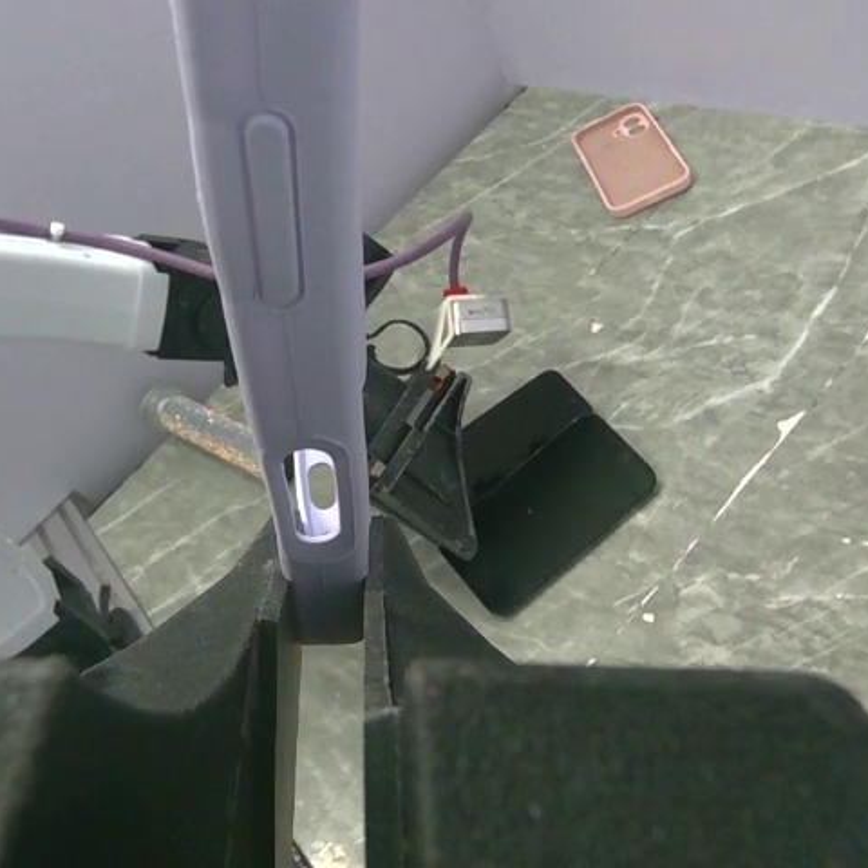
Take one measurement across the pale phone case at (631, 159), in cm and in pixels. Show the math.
Physical span: about 8.0 cm
Edges: (593, 180), (670, 139)
Apparent span = sqrt((670 - 593)^2 + (180 - 139)^2) = 87 px
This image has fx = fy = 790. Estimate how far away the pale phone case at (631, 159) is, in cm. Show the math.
Depth = focal length * physical span / apparent span = 790 * 8.0 / 87 = 72.6 cm
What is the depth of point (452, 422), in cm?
52.2
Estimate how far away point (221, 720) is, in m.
0.065
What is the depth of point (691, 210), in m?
0.675
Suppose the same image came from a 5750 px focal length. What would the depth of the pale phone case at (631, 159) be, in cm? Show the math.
Depth = focal length * physical span / apparent span = 5750 * 8.0 / 87 = 528.7 cm
